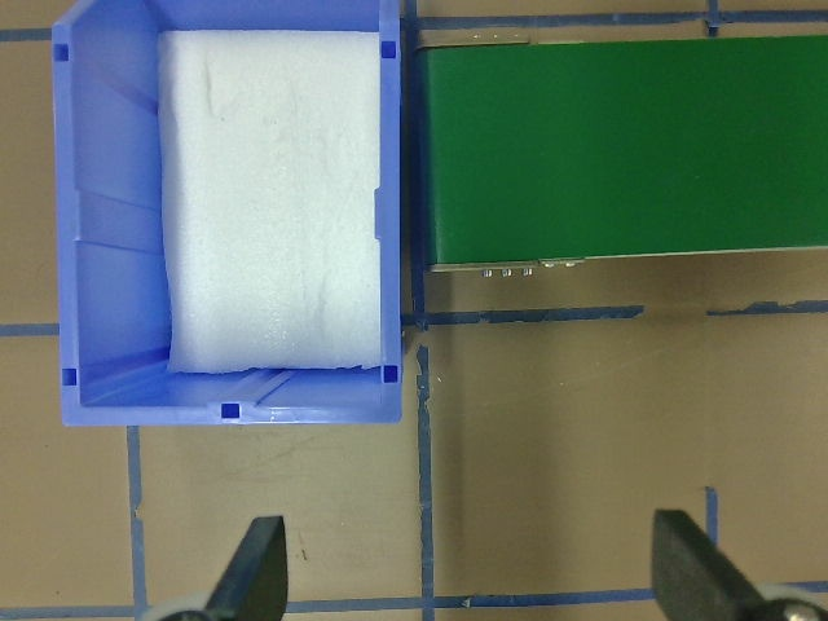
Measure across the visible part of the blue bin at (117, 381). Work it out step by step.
Real size ≈ 20.0 cm
Edge pixels: (58, 213), (398, 211)
Size in pixels = √((398 - 58)² + (213 - 211)²) = 340 px
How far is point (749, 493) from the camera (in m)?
0.503
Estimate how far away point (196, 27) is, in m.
0.452
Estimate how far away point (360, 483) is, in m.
0.498
